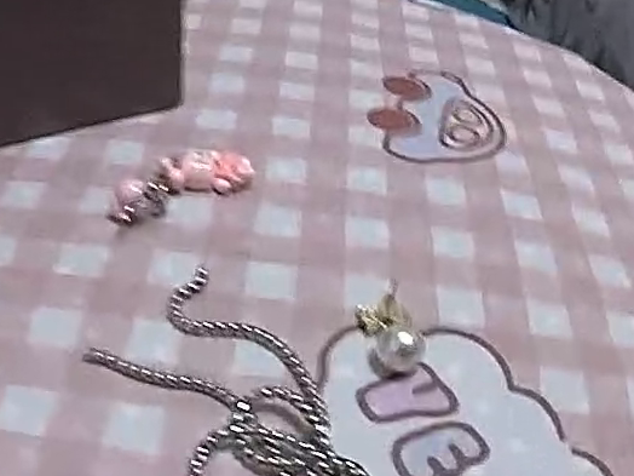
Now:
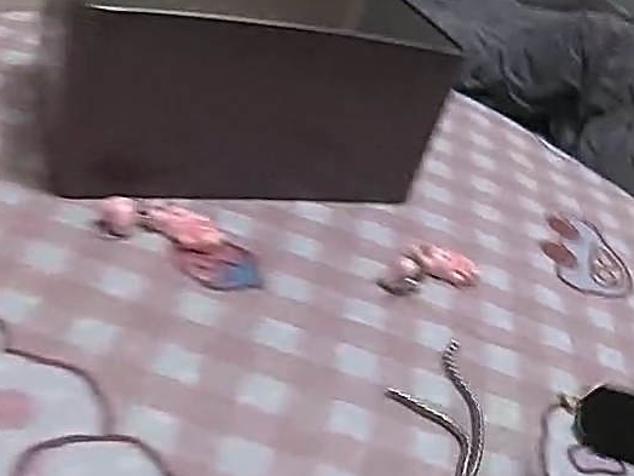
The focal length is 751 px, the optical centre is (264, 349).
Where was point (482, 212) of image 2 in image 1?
[289, 93]
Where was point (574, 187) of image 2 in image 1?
[435, 36]
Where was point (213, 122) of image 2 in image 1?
out of view
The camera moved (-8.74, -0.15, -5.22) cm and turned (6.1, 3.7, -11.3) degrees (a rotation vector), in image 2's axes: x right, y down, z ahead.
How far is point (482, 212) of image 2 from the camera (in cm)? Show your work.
Same point in image 1: (289, 93)
Lens distortion: too large to triangulate
Estimated depth ≈ 31.0 cm
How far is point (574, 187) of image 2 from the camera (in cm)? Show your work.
Same point in image 1: (435, 36)
Lens distortion: too large to triangulate
Estimated depth ≈ 36.8 cm
